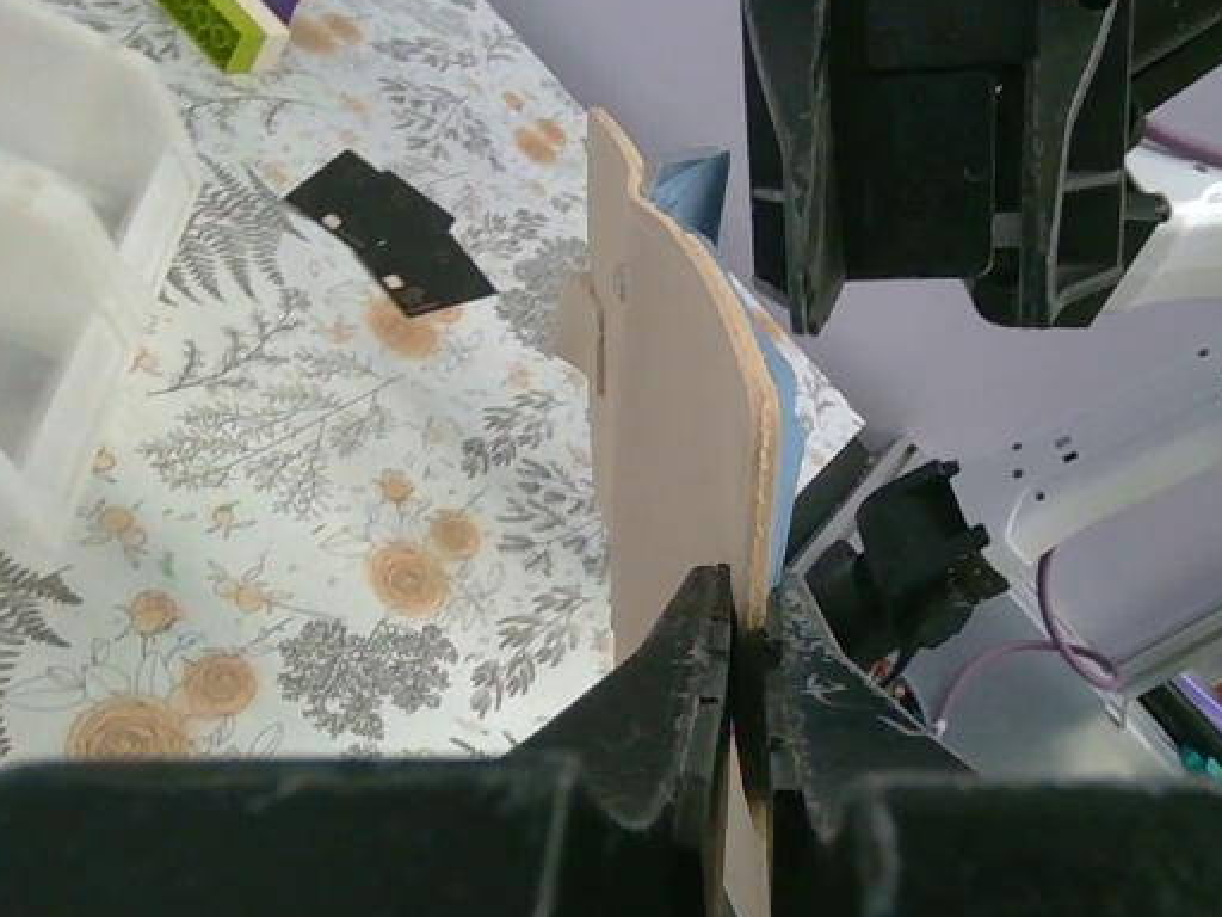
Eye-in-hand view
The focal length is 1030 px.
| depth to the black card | 64 cm |
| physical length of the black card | 12 cm |
